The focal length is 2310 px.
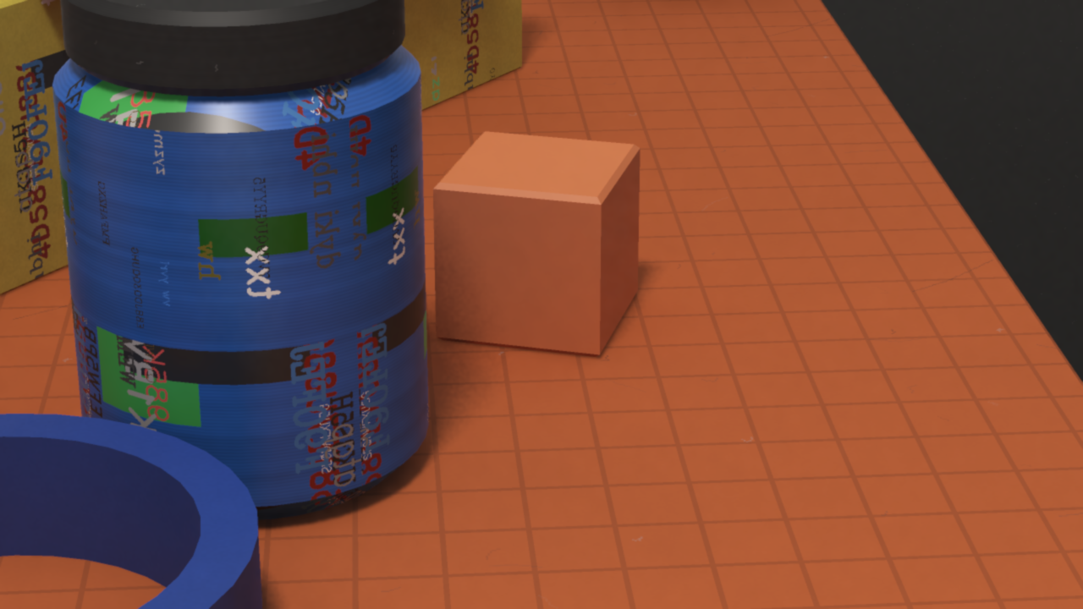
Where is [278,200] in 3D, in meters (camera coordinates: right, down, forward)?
(-0.046, -0.018, 0.401)

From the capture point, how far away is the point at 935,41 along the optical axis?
288.4 centimetres

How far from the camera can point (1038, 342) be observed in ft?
1.656

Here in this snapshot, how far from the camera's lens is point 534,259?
1.611 feet

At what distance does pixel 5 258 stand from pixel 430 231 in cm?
10.3

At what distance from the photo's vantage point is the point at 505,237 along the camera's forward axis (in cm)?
49.1

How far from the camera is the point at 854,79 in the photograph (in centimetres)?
67.8

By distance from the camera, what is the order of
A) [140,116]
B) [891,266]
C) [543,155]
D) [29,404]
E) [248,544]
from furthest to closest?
[891,266] → [543,155] → [29,404] → [140,116] → [248,544]

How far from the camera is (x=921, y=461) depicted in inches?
17.81

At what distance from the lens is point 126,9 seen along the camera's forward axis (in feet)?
1.292

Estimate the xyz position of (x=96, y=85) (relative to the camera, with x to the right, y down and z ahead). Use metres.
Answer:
(-0.078, -0.038, 0.406)

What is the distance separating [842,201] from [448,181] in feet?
0.437

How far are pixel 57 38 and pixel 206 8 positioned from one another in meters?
0.143

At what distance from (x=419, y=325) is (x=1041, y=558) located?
12.2 cm

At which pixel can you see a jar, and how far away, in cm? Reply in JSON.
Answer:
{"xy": [250, 234], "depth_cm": 40.2}

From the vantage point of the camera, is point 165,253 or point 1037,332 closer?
point 165,253

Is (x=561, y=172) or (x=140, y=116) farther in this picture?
(x=561, y=172)

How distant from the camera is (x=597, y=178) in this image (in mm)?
493
